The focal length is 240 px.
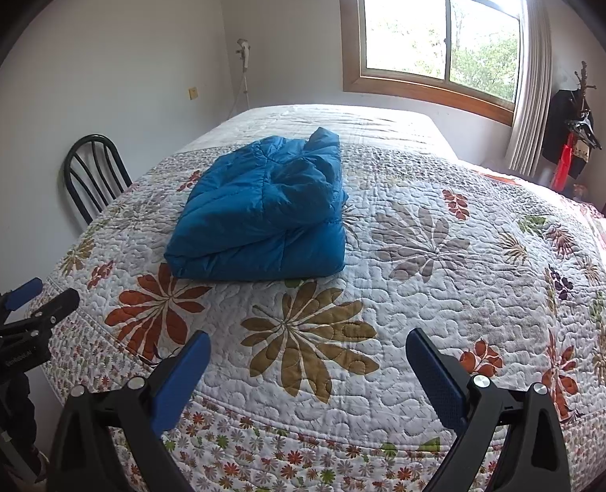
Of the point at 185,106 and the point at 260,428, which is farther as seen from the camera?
the point at 185,106

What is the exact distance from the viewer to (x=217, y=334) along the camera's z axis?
0.818 ft

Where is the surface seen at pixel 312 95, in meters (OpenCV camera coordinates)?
(0.071, -1.225, 1.703)

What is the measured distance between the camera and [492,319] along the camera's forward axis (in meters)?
0.222

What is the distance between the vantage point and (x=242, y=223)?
251mm

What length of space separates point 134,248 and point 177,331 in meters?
0.240

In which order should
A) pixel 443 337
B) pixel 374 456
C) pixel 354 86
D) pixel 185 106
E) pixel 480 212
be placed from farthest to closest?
1. pixel 354 86
2. pixel 185 106
3. pixel 480 212
4. pixel 443 337
5. pixel 374 456

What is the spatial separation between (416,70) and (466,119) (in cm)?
56.1

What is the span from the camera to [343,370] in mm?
211

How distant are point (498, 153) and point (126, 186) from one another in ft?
8.847

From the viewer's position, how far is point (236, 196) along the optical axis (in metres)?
0.278

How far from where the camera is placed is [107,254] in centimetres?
39.0

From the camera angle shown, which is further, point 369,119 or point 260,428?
point 369,119

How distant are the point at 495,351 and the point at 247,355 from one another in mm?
283

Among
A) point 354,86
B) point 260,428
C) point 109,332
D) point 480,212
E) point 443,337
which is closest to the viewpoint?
point 260,428

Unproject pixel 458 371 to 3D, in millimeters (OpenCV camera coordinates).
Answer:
(58, 46, 67)

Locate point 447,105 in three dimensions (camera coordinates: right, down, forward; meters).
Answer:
(1.133, -1.143, 1.437)

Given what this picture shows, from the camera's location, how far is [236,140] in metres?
0.774

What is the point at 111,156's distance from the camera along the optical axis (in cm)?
90.1

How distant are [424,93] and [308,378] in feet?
6.727

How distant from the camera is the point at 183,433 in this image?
16.4 cm

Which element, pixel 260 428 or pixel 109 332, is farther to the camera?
pixel 109 332

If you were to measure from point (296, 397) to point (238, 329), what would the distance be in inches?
3.97
